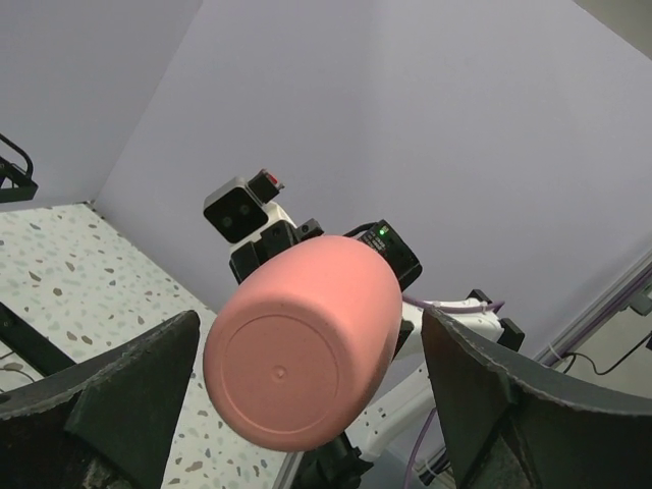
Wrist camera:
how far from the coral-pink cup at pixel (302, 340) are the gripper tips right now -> The straight-line distance between the gripper tips and the coral-pink cup at pixel (302, 340) is 1.2 inches.
